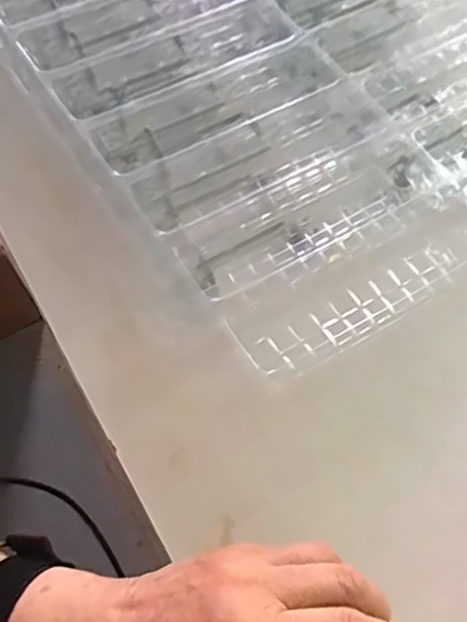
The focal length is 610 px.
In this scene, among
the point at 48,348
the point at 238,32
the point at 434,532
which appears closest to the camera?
the point at 434,532

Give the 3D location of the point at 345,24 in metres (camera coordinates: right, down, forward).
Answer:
(0.084, -0.202, 0.480)

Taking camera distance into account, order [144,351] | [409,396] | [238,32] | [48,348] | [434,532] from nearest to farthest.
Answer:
[434,532] < [409,396] < [144,351] < [238,32] < [48,348]

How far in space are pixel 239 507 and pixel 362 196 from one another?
0.214 meters

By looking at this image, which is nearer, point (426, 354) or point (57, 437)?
point (426, 354)

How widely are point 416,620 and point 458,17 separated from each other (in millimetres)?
439

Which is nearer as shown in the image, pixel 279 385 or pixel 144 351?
pixel 279 385

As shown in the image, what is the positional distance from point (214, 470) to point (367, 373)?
0.105m

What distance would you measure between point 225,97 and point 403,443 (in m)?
0.272

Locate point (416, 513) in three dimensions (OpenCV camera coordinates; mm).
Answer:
(104, 115, 325)

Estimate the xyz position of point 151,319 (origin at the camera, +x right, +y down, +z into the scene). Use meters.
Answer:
(-0.050, 0.008, 0.401)

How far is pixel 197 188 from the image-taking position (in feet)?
1.406

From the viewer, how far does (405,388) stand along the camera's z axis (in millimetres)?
352

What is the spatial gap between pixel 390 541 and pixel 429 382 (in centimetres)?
9.8

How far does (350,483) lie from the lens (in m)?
0.332

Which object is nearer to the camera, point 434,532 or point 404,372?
point 434,532

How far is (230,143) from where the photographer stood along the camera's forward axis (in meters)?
0.426

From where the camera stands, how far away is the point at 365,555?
314mm

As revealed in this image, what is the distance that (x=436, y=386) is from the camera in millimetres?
355

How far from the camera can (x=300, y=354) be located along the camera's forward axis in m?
0.353

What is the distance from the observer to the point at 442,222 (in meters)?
0.393

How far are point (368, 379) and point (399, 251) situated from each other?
8.6 cm

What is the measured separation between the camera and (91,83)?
0.470 metres
